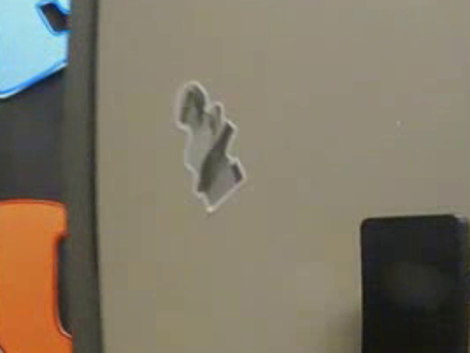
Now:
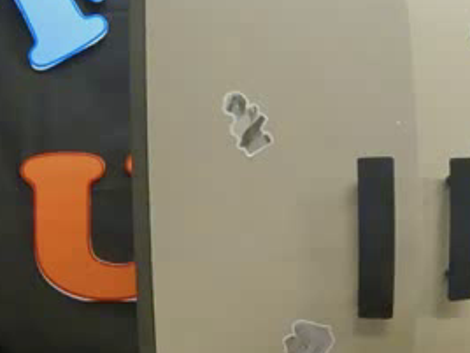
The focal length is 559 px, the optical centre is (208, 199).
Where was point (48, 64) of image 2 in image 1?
[8, 91]
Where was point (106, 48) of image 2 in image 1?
[80, 71]
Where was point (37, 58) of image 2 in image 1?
out of view
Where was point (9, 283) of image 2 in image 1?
out of view
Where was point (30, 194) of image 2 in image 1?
out of view
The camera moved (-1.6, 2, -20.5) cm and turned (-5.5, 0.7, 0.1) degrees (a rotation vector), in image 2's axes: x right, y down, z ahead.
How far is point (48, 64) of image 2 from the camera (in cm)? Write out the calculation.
Same point in image 1: (8, 91)
Lens distortion: too large to triangulate
Estimated depth ≈ 98.8 cm
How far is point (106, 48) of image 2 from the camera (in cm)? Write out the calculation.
Same point in image 1: (80, 71)
Lens distortion: too large to triangulate
Estimated depth ≈ 99.2 cm
